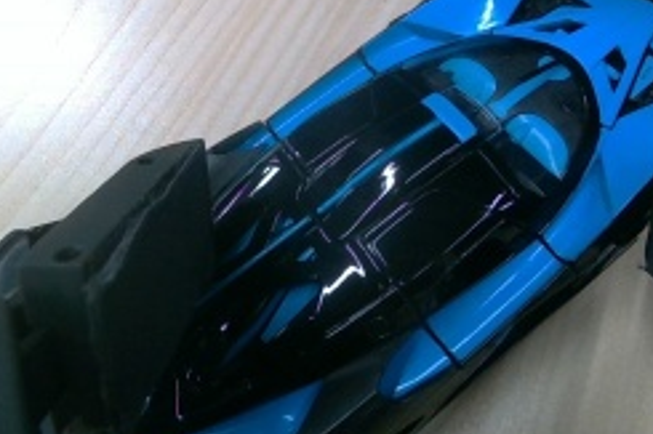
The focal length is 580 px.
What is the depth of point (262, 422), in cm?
8.8
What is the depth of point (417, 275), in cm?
9.2
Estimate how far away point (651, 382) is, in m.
0.108
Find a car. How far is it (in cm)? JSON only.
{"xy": [433, 198], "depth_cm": 9.5}
